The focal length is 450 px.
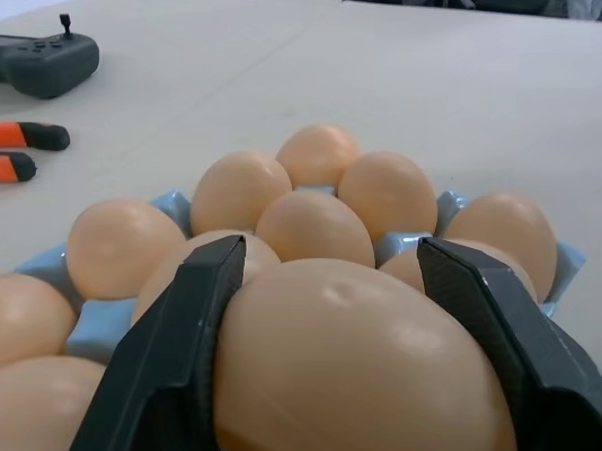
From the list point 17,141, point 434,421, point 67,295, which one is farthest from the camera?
point 17,141

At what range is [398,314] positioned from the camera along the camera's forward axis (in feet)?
0.227

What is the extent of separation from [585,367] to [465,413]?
1.8 centimetres

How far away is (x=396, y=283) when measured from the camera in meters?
0.078

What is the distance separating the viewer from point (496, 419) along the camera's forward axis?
6.1 centimetres

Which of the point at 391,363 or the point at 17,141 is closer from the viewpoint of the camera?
the point at 391,363

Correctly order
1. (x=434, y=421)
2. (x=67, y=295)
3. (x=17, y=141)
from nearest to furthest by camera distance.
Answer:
(x=434, y=421)
(x=67, y=295)
(x=17, y=141)

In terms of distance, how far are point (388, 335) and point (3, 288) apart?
0.422ft

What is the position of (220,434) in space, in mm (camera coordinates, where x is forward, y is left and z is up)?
(66, 12, -31)

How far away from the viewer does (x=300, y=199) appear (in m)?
0.166

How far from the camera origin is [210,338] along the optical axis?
0.067 m

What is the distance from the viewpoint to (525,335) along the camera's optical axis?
6.4 centimetres

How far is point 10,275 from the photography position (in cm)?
14.6

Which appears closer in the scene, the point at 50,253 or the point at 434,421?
the point at 434,421

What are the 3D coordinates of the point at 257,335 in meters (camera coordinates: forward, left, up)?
(0.068, 0.007, -0.017)

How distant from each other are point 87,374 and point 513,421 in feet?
0.308

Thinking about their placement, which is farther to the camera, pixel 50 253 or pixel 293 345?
pixel 50 253

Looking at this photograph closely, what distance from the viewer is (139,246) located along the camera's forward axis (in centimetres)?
15.4

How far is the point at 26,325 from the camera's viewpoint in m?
0.132

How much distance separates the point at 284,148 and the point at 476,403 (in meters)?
0.167

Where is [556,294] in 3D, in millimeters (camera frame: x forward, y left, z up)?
(160, -93, -25)

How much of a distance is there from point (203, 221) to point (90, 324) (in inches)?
2.39

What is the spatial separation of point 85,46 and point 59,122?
0.310 ft
